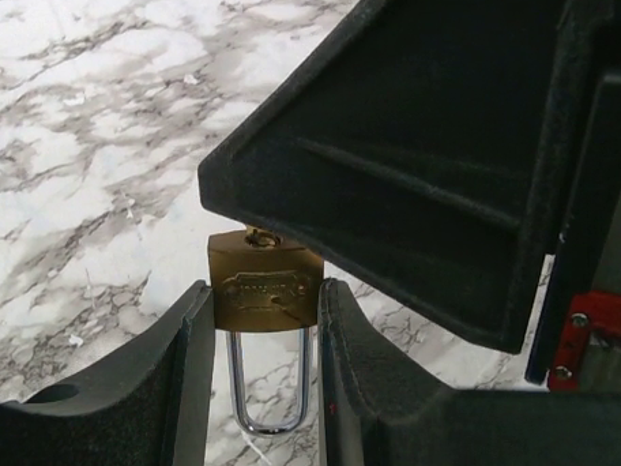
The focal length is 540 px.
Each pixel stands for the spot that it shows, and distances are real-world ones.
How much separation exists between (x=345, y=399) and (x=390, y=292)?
3.6 cm

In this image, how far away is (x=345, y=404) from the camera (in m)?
0.07

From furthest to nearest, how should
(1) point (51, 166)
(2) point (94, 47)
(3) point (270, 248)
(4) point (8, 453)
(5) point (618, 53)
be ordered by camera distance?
1. (2) point (94, 47)
2. (1) point (51, 166)
3. (3) point (270, 248)
4. (5) point (618, 53)
5. (4) point (8, 453)

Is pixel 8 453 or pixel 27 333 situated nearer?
pixel 8 453

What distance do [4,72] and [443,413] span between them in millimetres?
452

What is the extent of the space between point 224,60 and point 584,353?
38.0 cm

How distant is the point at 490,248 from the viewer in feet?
0.30

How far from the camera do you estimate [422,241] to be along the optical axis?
4.02 inches

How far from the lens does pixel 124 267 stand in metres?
0.33

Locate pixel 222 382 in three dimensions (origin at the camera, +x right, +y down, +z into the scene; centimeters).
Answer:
(-1.8, 3.0, 10.8)

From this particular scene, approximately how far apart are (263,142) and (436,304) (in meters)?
0.05

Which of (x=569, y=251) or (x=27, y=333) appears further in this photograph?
(x=27, y=333)

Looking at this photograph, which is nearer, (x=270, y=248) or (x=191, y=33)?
(x=270, y=248)

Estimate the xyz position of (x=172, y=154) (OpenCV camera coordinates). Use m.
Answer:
(-0.096, -0.055, 0.368)

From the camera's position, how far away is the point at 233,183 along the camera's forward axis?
0.407 ft

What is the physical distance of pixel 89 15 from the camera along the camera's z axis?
42.3 cm

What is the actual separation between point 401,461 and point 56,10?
0.48 meters

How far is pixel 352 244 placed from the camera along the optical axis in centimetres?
11.2

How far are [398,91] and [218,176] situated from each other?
51 mm

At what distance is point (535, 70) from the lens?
0.08 meters

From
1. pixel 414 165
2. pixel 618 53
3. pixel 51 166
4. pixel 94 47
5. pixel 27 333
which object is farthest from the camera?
pixel 94 47

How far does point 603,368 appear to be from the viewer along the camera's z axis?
7.3cm

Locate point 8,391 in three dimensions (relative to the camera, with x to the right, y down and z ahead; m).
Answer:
(-0.170, 0.090, 0.295)
